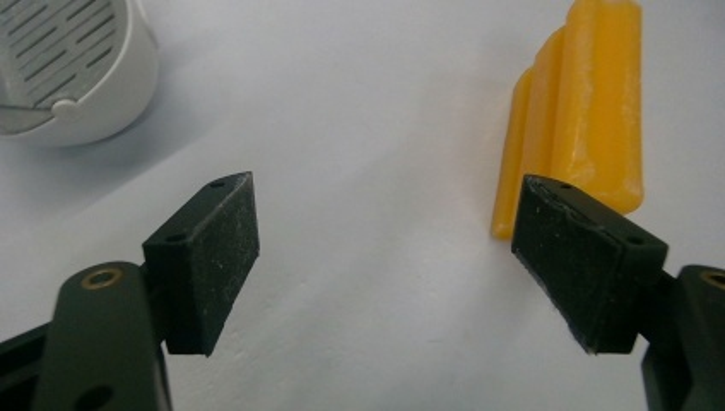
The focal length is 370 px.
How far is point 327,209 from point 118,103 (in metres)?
0.11

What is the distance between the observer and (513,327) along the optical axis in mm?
179

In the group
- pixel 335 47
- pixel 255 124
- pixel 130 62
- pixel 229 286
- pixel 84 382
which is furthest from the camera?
pixel 335 47

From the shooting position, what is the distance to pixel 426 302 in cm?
18.0

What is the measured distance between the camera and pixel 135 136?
0.20 m

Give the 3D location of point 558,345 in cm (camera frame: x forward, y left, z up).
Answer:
(17.8, -9.5, -6.7)

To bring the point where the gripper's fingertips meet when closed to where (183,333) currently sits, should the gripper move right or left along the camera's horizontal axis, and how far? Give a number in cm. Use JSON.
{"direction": "left", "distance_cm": 4.1}

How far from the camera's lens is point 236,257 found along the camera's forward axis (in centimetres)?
9.2

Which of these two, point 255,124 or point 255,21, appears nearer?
point 255,124

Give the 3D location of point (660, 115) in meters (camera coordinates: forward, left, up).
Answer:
(0.238, -0.192, 0.058)

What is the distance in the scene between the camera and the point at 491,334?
177 mm

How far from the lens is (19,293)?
0.544 feet

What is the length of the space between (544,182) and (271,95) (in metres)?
0.17

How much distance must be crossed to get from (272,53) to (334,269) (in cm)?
14.0

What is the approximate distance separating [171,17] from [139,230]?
141 millimetres

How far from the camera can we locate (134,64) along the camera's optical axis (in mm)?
167

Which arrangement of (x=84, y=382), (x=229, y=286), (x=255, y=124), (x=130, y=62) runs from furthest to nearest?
(x=255, y=124) > (x=130, y=62) > (x=229, y=286) > (x=84, y=382)

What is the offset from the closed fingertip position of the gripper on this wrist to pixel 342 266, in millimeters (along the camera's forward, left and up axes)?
(76, 15, -34)

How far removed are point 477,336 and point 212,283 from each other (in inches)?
5.43

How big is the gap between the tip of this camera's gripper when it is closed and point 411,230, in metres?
0.09

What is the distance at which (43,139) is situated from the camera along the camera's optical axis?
0.17 meters

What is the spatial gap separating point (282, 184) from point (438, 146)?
9.1 centimetres

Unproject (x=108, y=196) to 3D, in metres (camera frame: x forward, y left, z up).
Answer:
(0.186, 0.129, 0.005)

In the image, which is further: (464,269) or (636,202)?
(464,269)

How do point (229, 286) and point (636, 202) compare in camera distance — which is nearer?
point (229, 286)

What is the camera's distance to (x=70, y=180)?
0.615 ft

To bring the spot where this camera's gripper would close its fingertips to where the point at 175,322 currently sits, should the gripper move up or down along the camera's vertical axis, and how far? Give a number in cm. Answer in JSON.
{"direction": "down", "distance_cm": 2.8}
